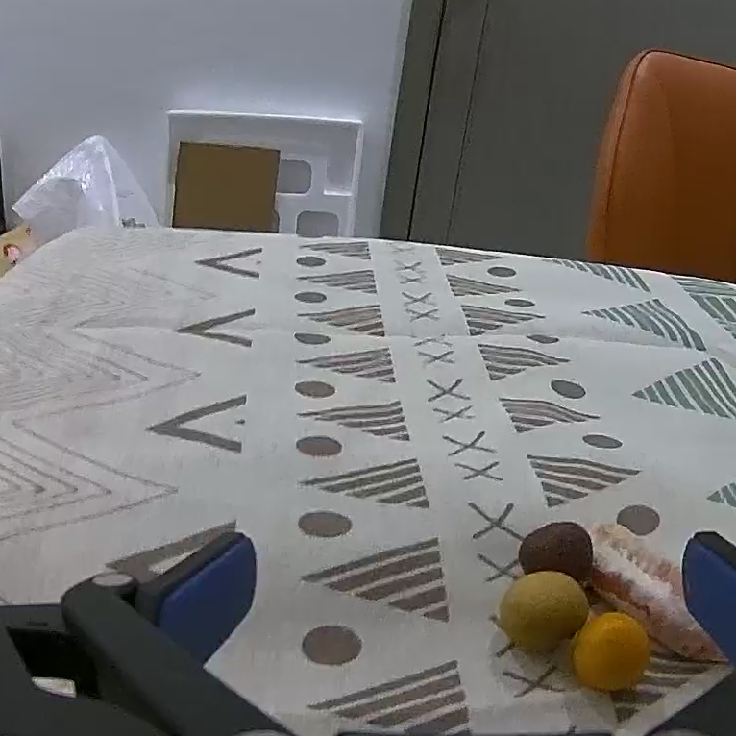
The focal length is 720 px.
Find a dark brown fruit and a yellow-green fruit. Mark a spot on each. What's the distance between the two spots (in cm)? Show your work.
Dark brown fruit: at (555, 549), depth ≈ 24.1 cm
Yellow-green fruit: at (543, 607), depth ≈ 22.0 cm
Gap in the image plane ≈ 1.5 cm
Depth gap = 24.1 - 22.0 = 2.1 cm
Total distance = sqrt(gap in the image plane^2 + depth gap^2) = sqrt(1.5^2 + 2.1^2) = 2.6 cm
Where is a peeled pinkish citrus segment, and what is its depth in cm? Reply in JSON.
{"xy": [648, 595], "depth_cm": 23.5}
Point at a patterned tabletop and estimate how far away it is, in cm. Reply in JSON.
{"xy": [97, 403], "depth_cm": 28.9}
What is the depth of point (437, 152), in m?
1.63
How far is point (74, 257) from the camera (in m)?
0.41
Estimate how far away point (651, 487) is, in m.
0.30
